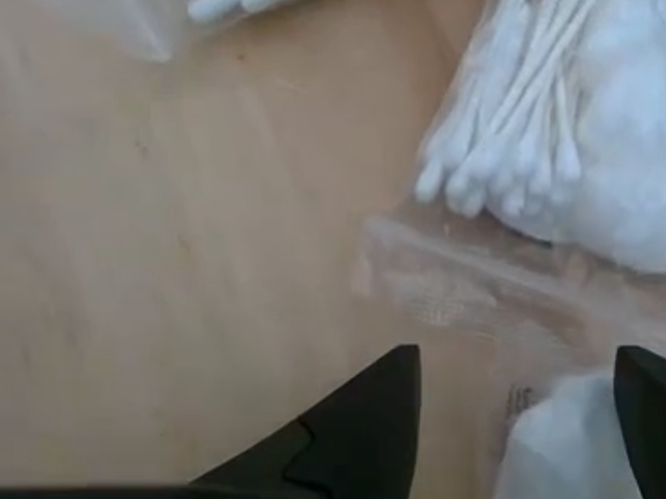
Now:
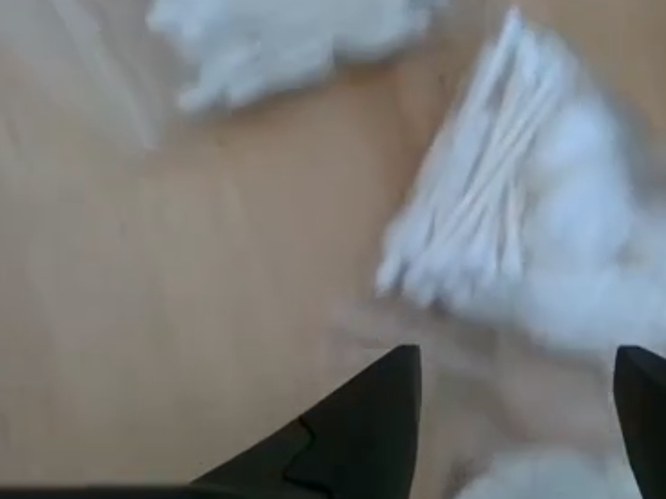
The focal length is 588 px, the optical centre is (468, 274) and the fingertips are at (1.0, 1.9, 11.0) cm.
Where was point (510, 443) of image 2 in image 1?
[574, 367]
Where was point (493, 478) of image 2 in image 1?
[555, 406]
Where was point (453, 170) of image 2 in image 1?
[495, 64]
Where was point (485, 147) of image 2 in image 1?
[530, 38]
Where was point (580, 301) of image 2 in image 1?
[647, 203]
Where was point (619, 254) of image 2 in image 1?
out of view
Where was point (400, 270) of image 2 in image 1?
[443, 174]
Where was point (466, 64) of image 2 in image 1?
out of view
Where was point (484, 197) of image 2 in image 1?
[531, 92]
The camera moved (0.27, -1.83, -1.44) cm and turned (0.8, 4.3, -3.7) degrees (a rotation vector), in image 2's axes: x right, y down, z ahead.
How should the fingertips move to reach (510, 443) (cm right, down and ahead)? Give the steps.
In image 1: (574, 367)
Lens distortion: small
With the camera's turn undone = (574, 367) rotated by (-0.8, -4.3, 3.7) degrees = (523, 380)
Disparity in y = 380 − 443 = -63 px
Pixels from centre = 380 − 274 = 106 px
Depth = (focal length × move down − pixels from centre × move ahead) / disparity = (588 × (-1.83) − 106 × (-1.44)) / (-63) = (-1076.04 − (-152.64)) / (-63) = -923.4 / (-63) = 14.7 cm
Right of the camera = (x − centre x) × depth / focal length = (510 − 468) × 14.7 / 588 = 1.1 cm
Down from the camera = (y − centre y) × depth / focal length = (443 − 274) × 14.7 / 588 = 4.2 cm
From the fingertips = (right, down, depth) − fingertips = (1.1, 4.2, 14.7) − (1.0, 1.9, 11.0) = (0.1, 2.3, 3.7) cm
Would closing now pinch that exact spot? no
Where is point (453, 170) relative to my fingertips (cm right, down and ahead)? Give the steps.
In image 1: (495, 64)
Lens distortion: small
With the camera's turn undone = (495, 64) rotated by (-0.8, -4.3, 3.7) degrees = (464, 74)
Disparity in y = 74 − 170 = -96 px
Pixels from centre = 74 − 274 = -200 px
Depth = (focal length × move down − pixels from centre × move ahead) / disparity = (588 × (-1.83) − (-200) × (-1.44)) / (-96) = (-1076.04 − 288) / (-96) = -1364.04 / (-96) = 14.2 cm
Right of the camera = (x − centre x) × depth / focal length = (453 − 468) × 14.2 / 588 = -0.4 cm
Down from the camera = (y − centre y) × depth / focal length = (170 − 274) × 14.2 / 588 = -2.5 cm
From the fingertips = (right, down, depth) − fingertips = (-0.4, -2.5, 14.2) − (1.0, 1.9, 11.0) = (-1.4, -4.4, 3.2) cm
Would closing now pinch that exact spot? no
